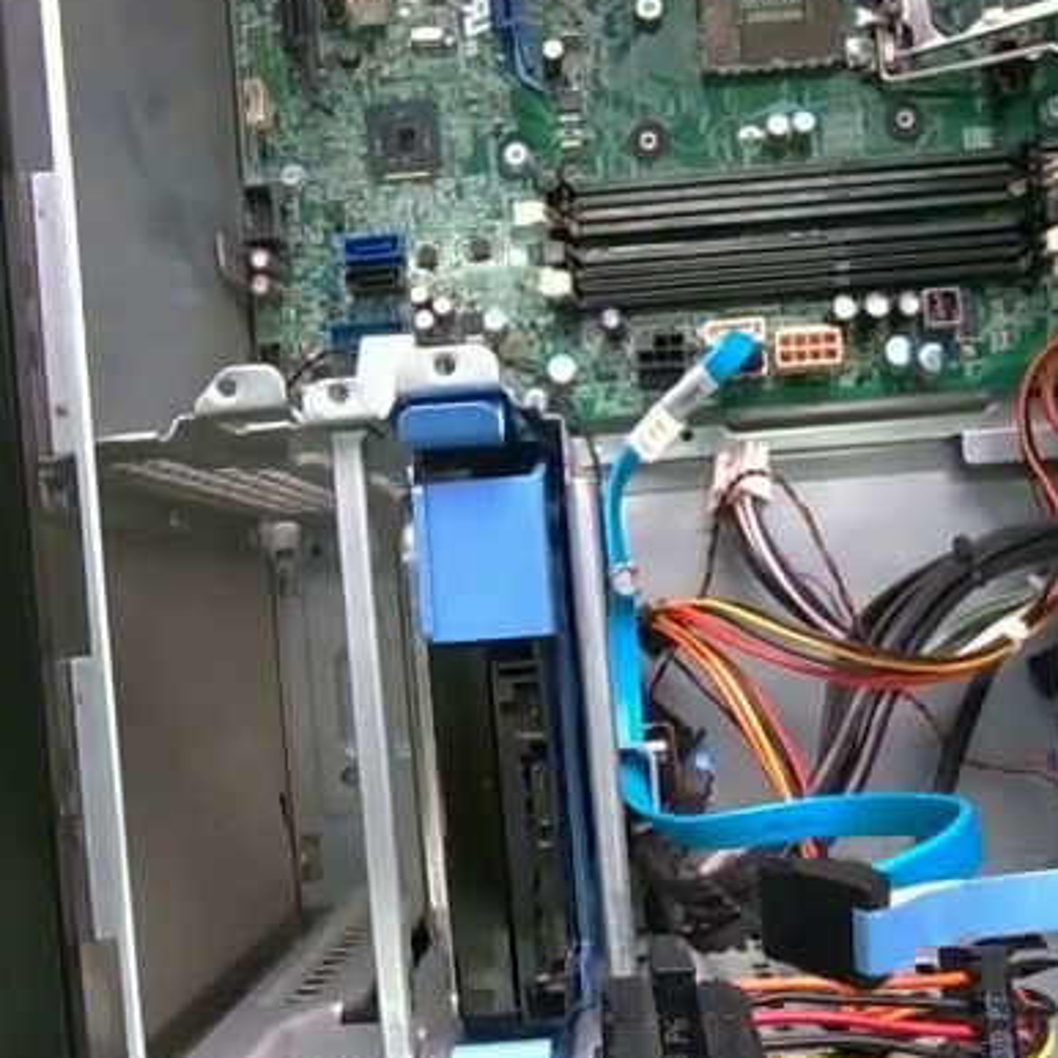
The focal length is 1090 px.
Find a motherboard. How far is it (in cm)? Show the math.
Location: (574, 154)
Edges: (245, 182), (1051, 182)
Size in the image = 1051 - 245 = 806 px
Actual size ~ 23.2 cm
Distance = focal length * actual size / size in the image = 1090 * 23.2 / 806 = 31.4 cm
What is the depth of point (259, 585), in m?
0.32
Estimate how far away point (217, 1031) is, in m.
0.21
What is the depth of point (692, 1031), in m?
0.14
